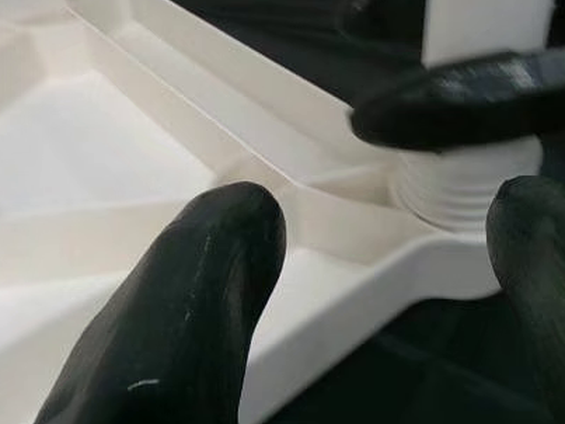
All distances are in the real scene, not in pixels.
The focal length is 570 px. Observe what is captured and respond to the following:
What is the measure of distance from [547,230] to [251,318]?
1.69 inches

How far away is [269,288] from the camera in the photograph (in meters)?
0.10

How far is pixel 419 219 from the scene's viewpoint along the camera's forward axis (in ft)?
0.65

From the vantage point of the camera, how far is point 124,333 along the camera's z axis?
0.210ft

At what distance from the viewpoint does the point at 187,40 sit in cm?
35.6

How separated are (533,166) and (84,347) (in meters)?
0.16

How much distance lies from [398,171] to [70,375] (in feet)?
0.52

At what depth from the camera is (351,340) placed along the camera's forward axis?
194mm

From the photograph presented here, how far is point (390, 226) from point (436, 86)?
2.61 inches

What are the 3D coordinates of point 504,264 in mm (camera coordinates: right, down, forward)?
(36, 9, 92)

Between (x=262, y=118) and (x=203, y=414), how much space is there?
23.2 cm

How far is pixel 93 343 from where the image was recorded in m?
0.07

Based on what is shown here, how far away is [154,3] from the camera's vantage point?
0.38 meters

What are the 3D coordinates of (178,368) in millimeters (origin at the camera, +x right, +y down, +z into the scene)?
(-10, 16, 61)

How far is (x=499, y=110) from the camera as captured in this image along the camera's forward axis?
15.5 centimetres

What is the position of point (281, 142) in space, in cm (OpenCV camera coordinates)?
(-0.1, -3.3, 26.9)

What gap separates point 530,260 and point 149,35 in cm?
36.3

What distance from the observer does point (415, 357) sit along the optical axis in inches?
7.66
